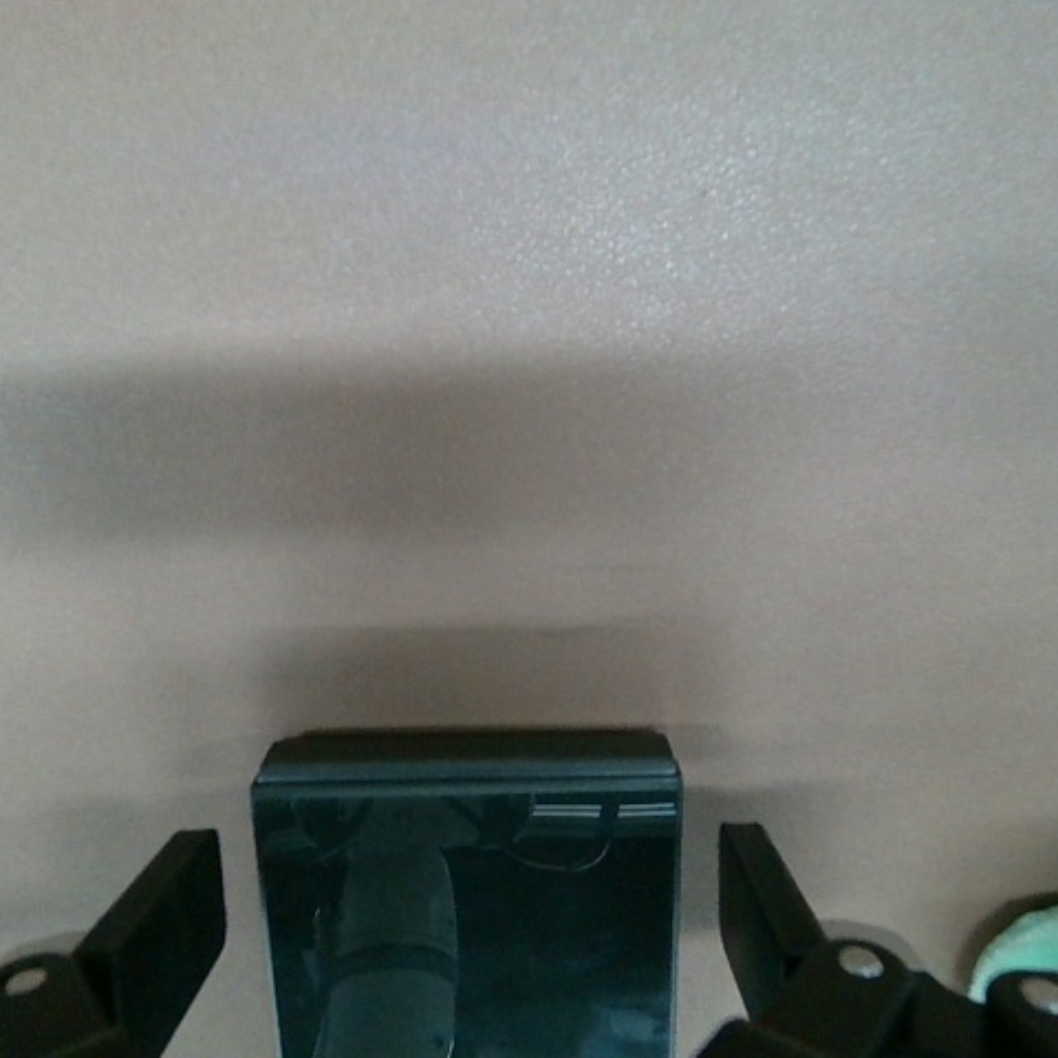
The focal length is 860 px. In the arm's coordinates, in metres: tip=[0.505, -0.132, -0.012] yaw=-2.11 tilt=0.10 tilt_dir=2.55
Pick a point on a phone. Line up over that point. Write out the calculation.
Phone: at (463, 891)
Where the gripper would land: (471, 842)
Gap right in the picture ≈ 0.000 m
Gap up in the picture ≈ 0.004 m
Picture right, in the arm's axes = (cos(yaw), sin(yaw)) = (cos(-2.11), sin(-2.11)) = (-0.513, -0.858)
Picture up, in the arm's axes = (-sin(yaw), cos(yaw)) = (0.858, -0.513)
Move = gap right · picture right + gap up · picture up = 0.000 · (-0.513, -0.858) + 0.004 · (0.858, -0.513) = (0.003, -0.002) m
New position = tip + move = (0.505, -0.132) + (0.003, -0.002) = (0.508, -0.134) m
Length of the move = √(0.003² + (-0.002)²) = 0.004 m
Lined up already (within 0.02 m)? 0.004 < 0.02, so yes
